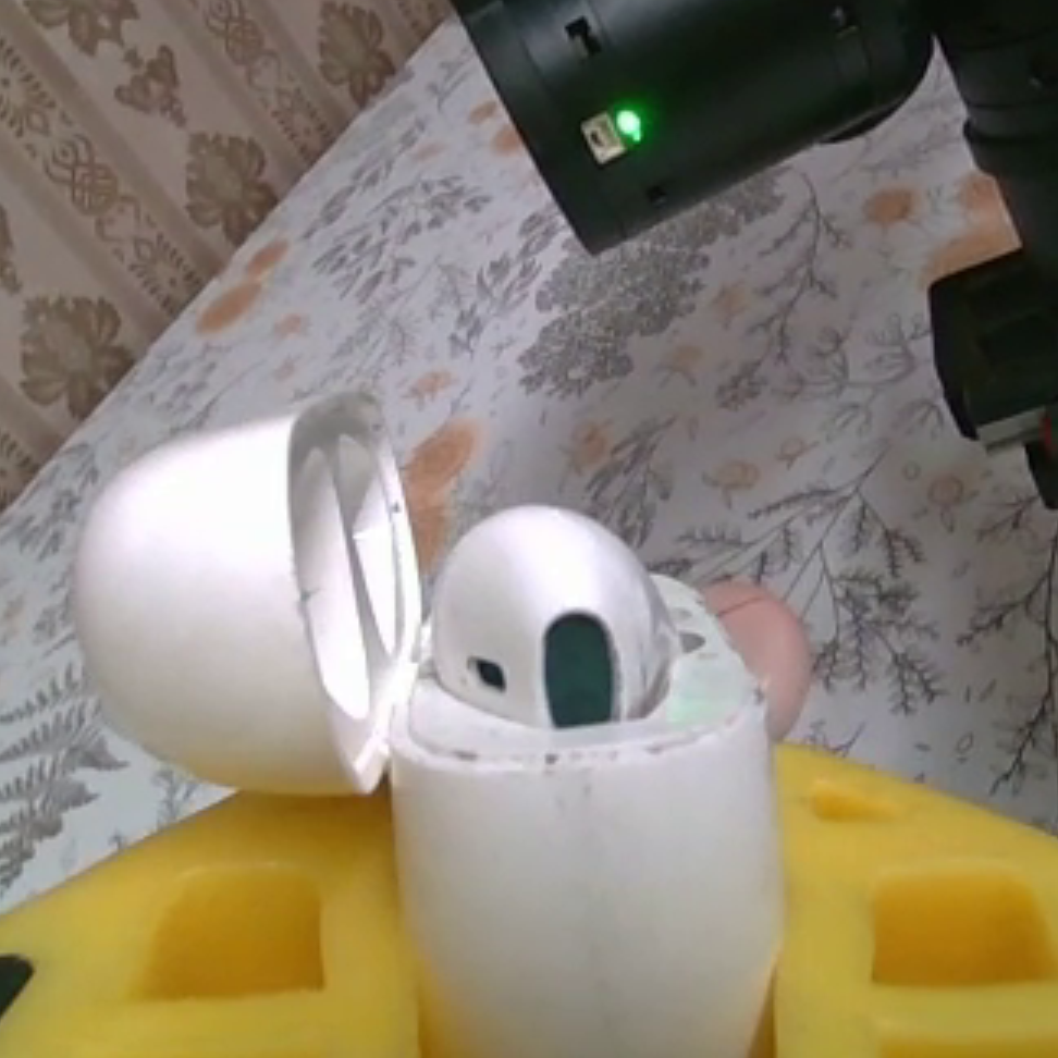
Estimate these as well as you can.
Which way would you flick the lid, right or left from the camera's view, to shrink its gap to the earbud seen at (550,618)? Return JSON.
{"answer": "right"}
If the lid were pushed to the right in the image, would it end up nearer the photo's centre? Return JSON.
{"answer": "yes"}
